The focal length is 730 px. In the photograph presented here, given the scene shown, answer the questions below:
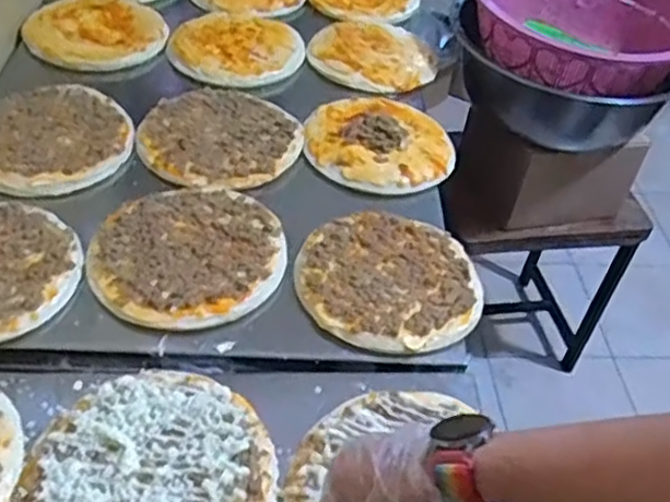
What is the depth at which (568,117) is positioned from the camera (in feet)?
3.71

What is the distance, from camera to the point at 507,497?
430 mm

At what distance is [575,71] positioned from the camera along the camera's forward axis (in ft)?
3.50

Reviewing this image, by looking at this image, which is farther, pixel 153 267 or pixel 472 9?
pixel 472 9

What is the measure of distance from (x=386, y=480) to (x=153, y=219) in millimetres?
472

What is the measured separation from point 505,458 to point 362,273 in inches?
15.23

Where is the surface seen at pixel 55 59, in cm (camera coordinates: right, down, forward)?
(-41.2, -28.3, 108.8)

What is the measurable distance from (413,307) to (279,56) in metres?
0.54

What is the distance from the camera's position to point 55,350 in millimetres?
720

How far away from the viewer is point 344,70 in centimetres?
111.6

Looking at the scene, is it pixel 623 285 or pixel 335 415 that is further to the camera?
pixel 623 285

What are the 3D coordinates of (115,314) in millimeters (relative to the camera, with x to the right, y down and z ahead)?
(-222, 65, 744)

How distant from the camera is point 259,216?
0.85 metres

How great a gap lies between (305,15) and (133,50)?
1.062 ft

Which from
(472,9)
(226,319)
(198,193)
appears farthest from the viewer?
(472,9)

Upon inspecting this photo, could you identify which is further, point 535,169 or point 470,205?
point 470,205

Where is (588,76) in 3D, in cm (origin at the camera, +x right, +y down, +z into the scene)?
(37.5, -25.8, 106.9)

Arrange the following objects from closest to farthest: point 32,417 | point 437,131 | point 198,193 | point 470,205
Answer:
point 32,417 < point 198,193 < point 437,131 < point 470,205

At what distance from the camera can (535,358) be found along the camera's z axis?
1742 millimetres

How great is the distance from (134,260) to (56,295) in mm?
85

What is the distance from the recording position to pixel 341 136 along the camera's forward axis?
0.98 metres

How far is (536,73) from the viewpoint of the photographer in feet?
3.66

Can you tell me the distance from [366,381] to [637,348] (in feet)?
4.35
